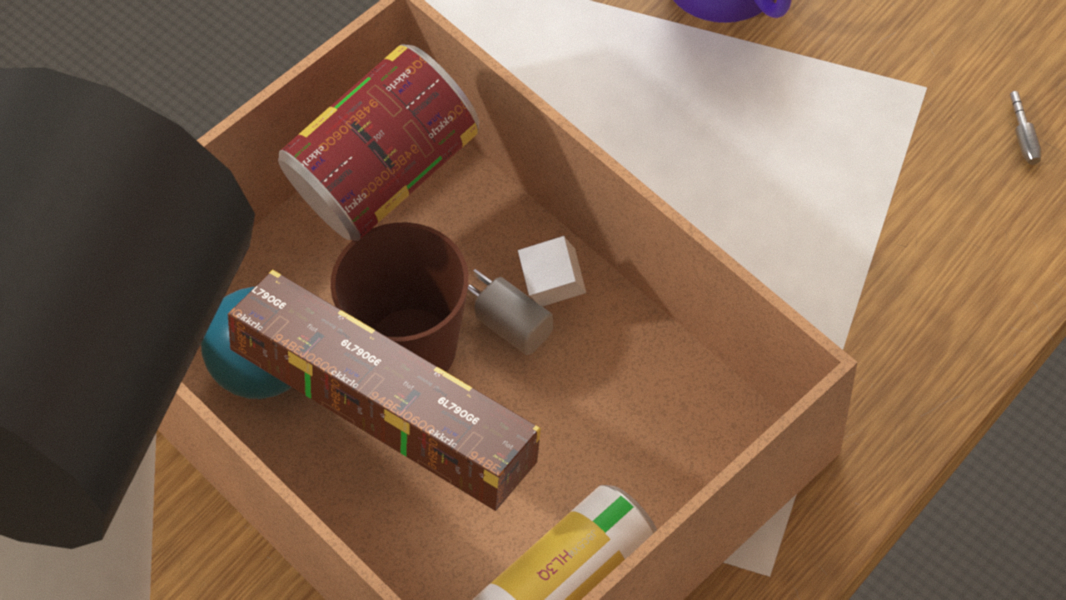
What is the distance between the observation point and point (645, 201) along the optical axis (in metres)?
1.408

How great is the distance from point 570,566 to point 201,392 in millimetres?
286

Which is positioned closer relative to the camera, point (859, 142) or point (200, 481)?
point (200, 481)

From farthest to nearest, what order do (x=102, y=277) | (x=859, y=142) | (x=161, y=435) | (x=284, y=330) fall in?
(x=859, y=142)
(x=161, y=435)
(x=284, y=330)
(x=102, y=277)

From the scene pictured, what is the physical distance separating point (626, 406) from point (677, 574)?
14.8 centimetres

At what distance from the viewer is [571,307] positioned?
59.18 inches

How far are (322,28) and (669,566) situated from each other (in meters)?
1.581

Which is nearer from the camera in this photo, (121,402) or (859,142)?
(121,402)

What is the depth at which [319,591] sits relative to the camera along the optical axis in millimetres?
1406

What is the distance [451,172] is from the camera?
5.118 feet

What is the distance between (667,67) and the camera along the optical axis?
160.2 cm

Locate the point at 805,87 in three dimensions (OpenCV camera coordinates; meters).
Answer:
(0.190, -0.149, 1.589)

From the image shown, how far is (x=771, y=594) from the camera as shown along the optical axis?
1.400 m

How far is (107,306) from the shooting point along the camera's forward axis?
694mm

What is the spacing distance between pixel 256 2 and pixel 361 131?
1.470 meters

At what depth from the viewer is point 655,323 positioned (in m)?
1.495

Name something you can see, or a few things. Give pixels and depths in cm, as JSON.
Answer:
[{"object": "plug", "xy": [1025, 132], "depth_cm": 154.9}, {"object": "can", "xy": [380, 142], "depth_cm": 139.2}]

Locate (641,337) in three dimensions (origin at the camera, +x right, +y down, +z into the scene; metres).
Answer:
(0.071, 0.025, 1.490)
